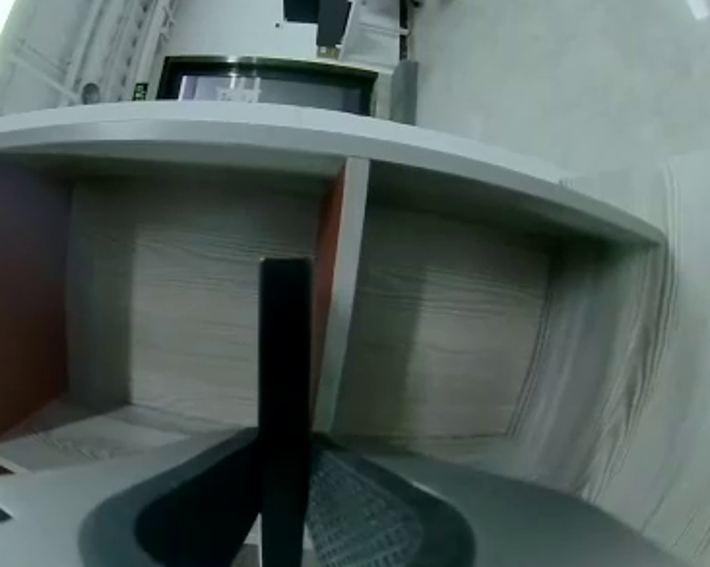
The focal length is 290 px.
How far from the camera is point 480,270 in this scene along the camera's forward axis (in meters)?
0.306

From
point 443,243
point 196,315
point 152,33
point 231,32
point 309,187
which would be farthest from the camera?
point 231,32

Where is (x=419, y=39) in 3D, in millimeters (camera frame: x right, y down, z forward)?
(756, -2381, 2440)

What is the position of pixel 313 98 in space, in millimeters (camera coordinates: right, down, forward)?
(-368, -1953, 2745)

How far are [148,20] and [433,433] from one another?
154.05 inches

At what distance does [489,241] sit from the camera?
11.97 inches

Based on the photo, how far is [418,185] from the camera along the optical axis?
0.182 meters

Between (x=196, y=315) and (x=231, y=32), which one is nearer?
(x=196, y=315)

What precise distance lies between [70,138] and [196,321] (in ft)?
0.632

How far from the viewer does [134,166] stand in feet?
0.556

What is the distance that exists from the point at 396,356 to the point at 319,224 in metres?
0.152

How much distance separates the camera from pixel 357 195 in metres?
0.140

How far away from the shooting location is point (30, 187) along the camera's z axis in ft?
0.484

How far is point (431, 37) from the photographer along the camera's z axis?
219.6 centimetres

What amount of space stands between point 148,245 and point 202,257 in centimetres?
5.8

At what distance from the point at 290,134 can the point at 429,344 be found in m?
0.244

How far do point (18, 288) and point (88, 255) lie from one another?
3.12 inches

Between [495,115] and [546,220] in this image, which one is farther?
[495,115]

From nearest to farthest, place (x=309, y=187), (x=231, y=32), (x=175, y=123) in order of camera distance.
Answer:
(x=175, y=123) < (x=309, y=187) < (x=231, y=32)

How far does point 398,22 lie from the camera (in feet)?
8.658

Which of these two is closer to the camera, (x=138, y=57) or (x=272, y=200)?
(x=272, y=200)

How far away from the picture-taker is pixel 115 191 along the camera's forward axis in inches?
8.58

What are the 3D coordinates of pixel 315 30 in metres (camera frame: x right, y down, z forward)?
(-0.293, -2.715, 2.529)
